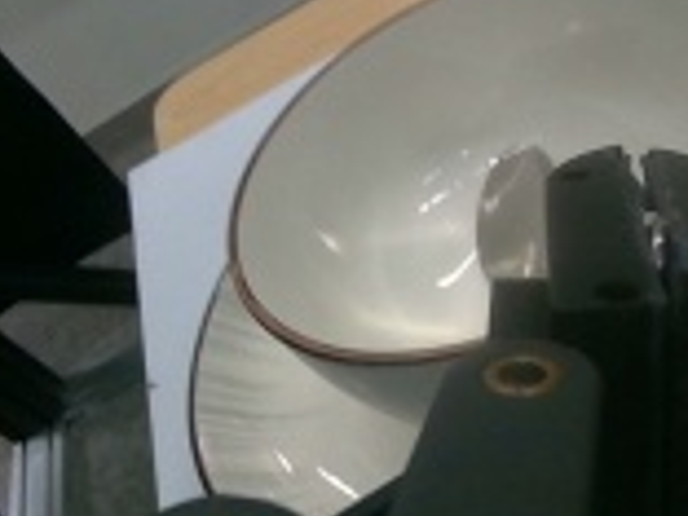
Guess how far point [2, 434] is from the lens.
Approx. 1.383 metres.
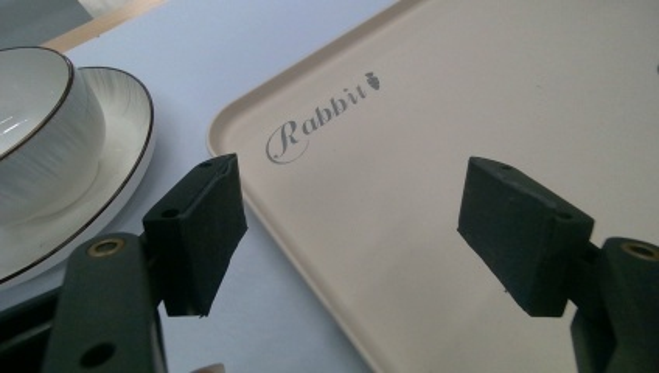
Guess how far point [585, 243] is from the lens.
Approx. 0.073 metres.
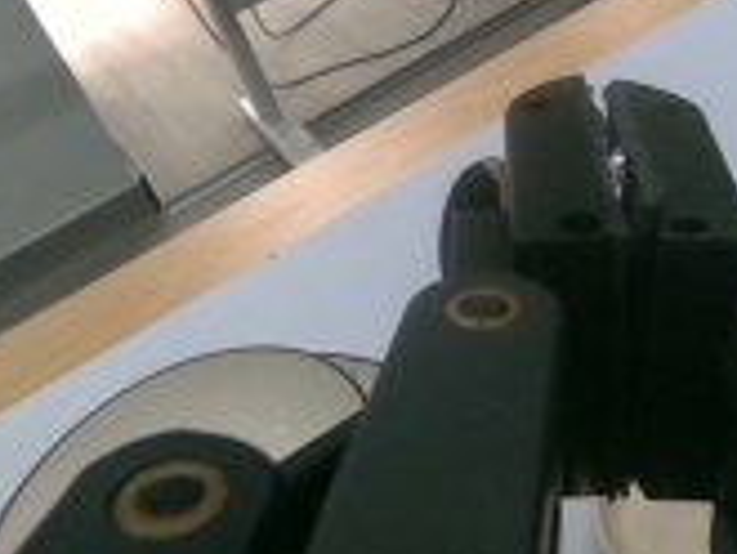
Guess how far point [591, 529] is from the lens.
Approx. 0.312 metres.
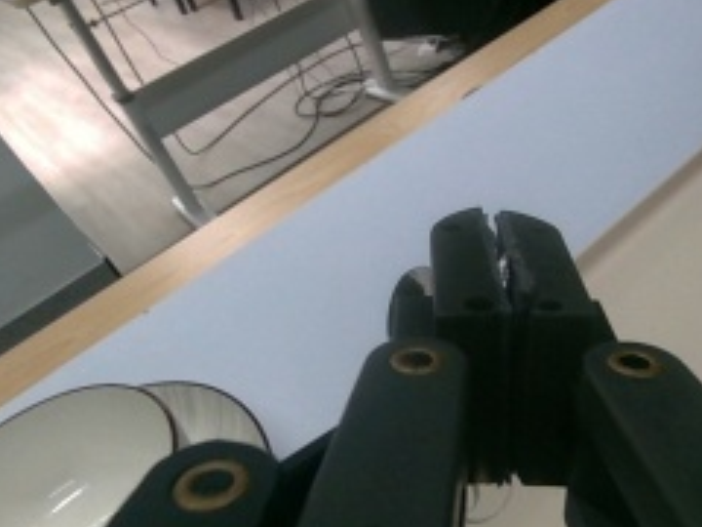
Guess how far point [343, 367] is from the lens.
Approx. 0.347 metres.
